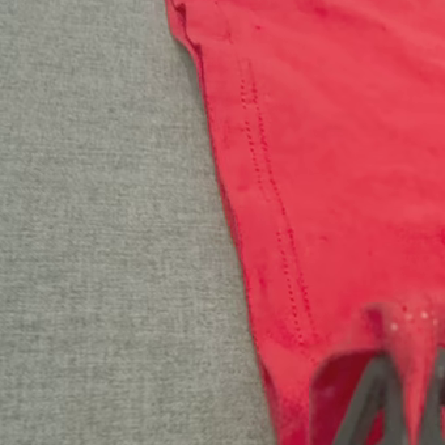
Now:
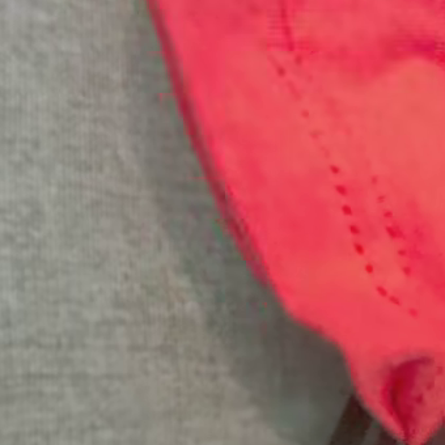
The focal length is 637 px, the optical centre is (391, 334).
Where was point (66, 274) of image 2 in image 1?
[224, 423]
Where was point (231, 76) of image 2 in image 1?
[300, 317]
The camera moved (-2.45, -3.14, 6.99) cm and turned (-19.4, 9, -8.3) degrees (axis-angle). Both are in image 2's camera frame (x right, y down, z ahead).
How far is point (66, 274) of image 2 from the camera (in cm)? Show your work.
Same point in image 1: (224, 423)
Lens distortion: small
Without the rotation = (224, 423) rotated by (19.4, -9, 8.3) degrees = (111, 169)
Shift in y = 169 − 274 = -105 px
Pixels from centre = 169 − 334 = -165 px
Depth = (focal length × move down − pixels from centre × move ahead) ÷ shift = (637 × (-3.14) − (-165) × 6.99) ÷ (-105) = (-2000.18 − (-1153.35)) ÷ (-105) = -846.83 ÷ (-105) = 8.1 cm
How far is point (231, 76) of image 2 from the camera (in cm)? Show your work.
Same point in image 1: (300, 317)
Lens distortion: small
Without the rotation = (300, 317) rotated by (19.4, -9, 8.3) degrees = (204, 63)
Shift in x = 204 − 231 = -27 px
Pixels from centre = 204 − 391 = -187 px
Depth = (focal length × move right − pixels from centre × move ahead) ÷ shift = (637 × (-2.45) − (-187) × 6.99) ÷ (-27) = (-1560.65 − (-1307.13)) ÷ (-27) = -253.52 ÷ (-27) = 9.4 cm
